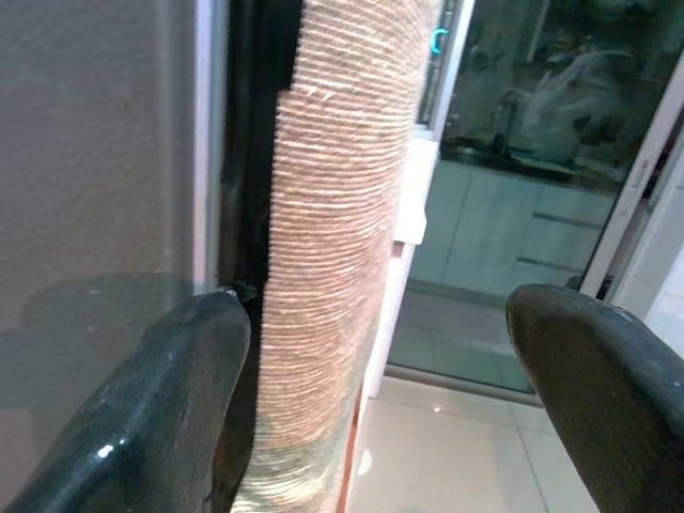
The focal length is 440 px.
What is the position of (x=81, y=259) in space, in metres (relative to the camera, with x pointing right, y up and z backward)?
(-0.060, -0.001, -0.099)

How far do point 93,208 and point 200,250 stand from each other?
24 millimetres

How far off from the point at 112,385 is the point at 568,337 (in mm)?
75

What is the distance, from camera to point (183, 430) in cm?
6.7

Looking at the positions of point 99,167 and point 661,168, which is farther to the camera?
point 661,168

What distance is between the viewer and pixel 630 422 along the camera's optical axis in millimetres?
63

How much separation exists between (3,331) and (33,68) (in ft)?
0.21

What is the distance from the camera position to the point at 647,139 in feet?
3.42

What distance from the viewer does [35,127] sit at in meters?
0.08

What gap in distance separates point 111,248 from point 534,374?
0.320 feet

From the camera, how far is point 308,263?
0.349 feet

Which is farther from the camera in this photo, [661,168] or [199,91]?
[661,168]

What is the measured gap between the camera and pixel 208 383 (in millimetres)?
78

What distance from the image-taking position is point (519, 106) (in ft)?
3.49

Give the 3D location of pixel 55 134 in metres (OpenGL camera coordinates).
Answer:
(-0.057, 0.024, -0.084)

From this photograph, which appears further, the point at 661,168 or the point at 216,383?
the point at 661,168

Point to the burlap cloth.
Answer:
(343, 235)

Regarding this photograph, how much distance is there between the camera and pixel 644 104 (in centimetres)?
103.2
